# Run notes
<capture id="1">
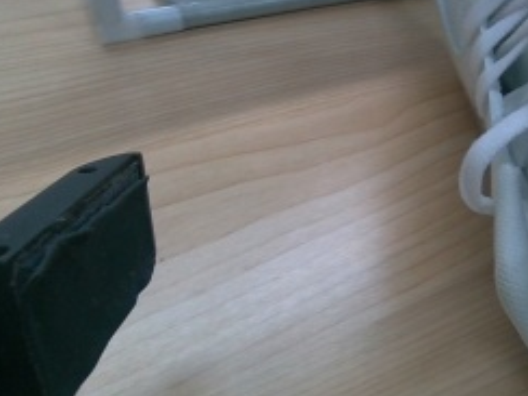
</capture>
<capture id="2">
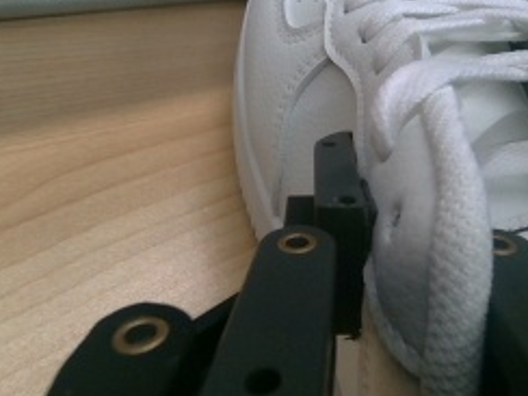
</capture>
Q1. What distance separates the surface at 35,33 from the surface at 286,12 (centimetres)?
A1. 10.1 cm.

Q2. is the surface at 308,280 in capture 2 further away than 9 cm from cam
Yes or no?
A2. No.

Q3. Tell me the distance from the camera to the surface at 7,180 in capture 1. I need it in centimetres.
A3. 17.5 cm.

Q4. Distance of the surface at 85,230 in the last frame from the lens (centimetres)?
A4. 16.1 cm.

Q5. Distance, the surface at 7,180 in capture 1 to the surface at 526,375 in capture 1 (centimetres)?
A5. 18.9 cm.

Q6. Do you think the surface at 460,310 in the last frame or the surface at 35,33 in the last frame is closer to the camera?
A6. The surface at 460,310 in the last frame.

